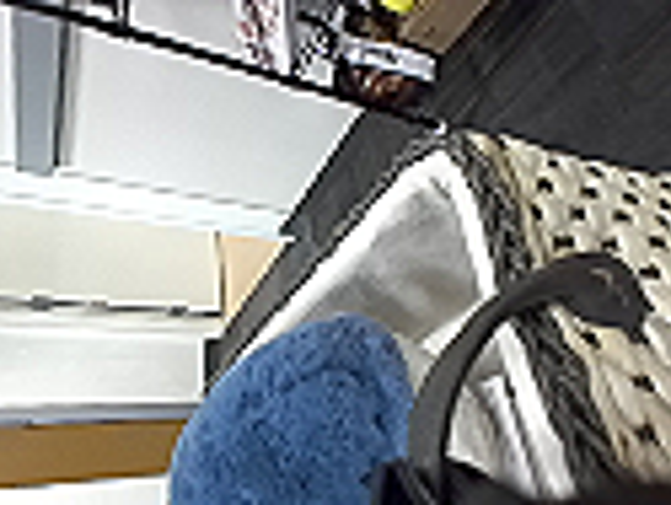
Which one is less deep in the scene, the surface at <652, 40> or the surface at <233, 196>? surface at <652, 40>
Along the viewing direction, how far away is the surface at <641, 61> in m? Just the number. 1.00
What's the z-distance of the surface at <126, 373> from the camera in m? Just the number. 3.12
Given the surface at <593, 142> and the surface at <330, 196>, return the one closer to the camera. surface at <593, 142>
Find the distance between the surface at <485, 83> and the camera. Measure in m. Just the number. 1.41
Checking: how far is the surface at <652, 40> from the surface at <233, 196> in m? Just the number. 1.64
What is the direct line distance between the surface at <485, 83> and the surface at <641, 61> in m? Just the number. 0.47
